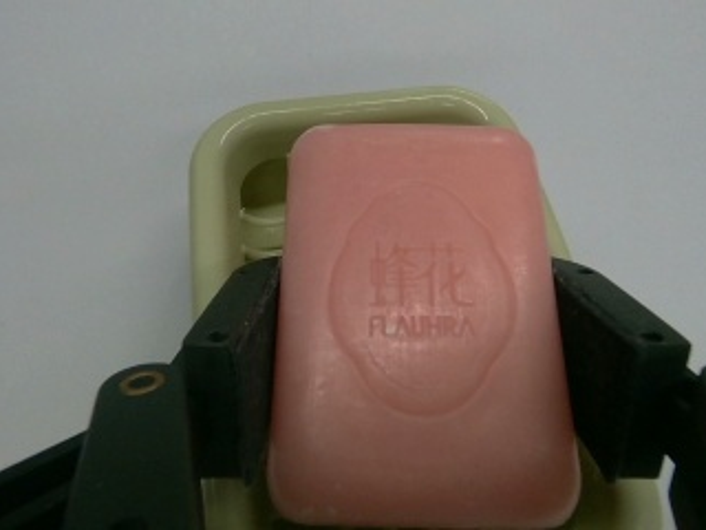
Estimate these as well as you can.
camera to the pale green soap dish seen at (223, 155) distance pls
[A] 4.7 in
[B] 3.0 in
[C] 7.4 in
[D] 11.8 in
[A]
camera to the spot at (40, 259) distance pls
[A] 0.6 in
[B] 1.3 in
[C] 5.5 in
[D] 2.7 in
[C]
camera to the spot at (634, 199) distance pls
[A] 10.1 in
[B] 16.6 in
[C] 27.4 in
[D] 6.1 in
[D]
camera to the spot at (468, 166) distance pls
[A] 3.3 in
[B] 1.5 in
[A]
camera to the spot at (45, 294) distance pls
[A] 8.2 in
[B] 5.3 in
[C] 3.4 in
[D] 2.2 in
[B]
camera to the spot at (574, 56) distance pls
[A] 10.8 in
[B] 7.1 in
[B]
